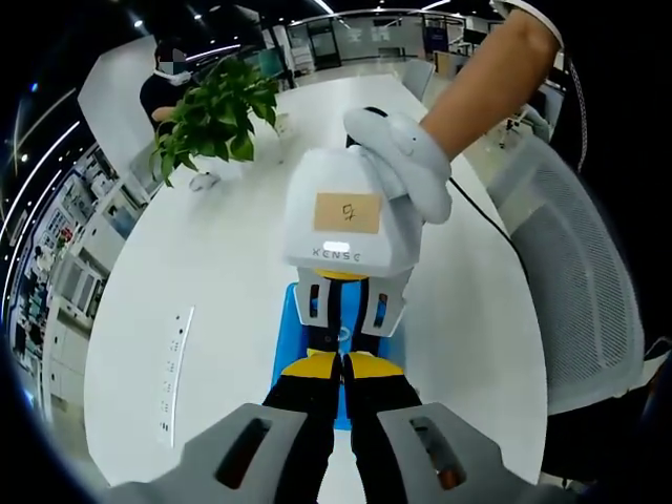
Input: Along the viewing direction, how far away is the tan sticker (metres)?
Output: 0.084 meters.
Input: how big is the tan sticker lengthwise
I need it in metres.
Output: 0.025 meters.
